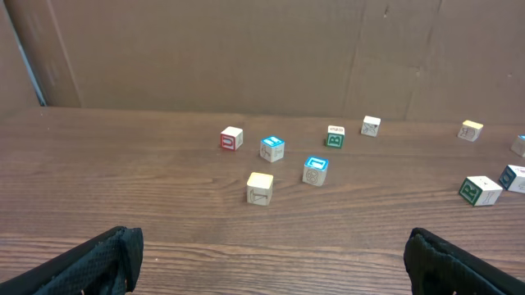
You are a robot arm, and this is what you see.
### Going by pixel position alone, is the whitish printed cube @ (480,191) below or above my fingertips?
The whitish printed cube @ (480,191) appears above the fingertips in the picture.

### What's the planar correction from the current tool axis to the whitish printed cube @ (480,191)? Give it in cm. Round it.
Go 29 centimeters right and 14 centimeters down.

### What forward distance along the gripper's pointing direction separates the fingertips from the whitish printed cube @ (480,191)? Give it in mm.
Around 225 millimeters to go.

